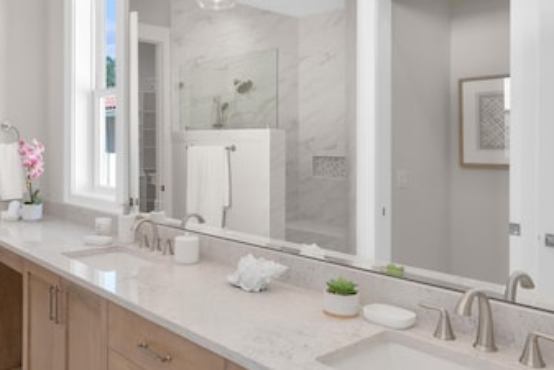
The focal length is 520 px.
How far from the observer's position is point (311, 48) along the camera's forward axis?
1.73 meters

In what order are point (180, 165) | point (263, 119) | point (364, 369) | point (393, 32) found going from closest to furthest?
point (364, 369) < point (393, 32) < point (263, 119) < point (180, 165)

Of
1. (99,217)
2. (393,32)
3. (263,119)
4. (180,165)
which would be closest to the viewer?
(393,32)

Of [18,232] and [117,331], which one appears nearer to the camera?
[117,331]

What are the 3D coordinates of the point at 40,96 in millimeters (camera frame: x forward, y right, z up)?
(3372, -1615, 604)

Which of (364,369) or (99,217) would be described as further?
(99,217)

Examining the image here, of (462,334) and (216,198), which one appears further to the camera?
(216,198)

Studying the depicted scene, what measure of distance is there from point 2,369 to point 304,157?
2.29 meters

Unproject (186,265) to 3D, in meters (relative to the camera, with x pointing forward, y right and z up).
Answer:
(2.05, -0.37, -0.32)

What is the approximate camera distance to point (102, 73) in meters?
2.95

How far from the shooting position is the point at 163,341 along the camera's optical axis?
1.38 meters

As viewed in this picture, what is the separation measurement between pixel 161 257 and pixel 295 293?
2.50ft

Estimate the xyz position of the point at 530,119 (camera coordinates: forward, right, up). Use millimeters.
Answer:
(1292, 567, 150)

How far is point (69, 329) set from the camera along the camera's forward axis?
1.81 m

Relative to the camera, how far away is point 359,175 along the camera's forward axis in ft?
5.40

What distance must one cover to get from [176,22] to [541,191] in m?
1.65

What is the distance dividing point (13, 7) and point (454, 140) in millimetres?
3011

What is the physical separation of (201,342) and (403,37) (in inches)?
39.5

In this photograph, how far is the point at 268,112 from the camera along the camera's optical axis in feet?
6.20

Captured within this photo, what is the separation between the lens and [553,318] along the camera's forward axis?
123 centimetres

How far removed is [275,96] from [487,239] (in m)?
0.84

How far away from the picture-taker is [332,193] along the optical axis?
5.64 feet

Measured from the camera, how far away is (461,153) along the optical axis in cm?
142
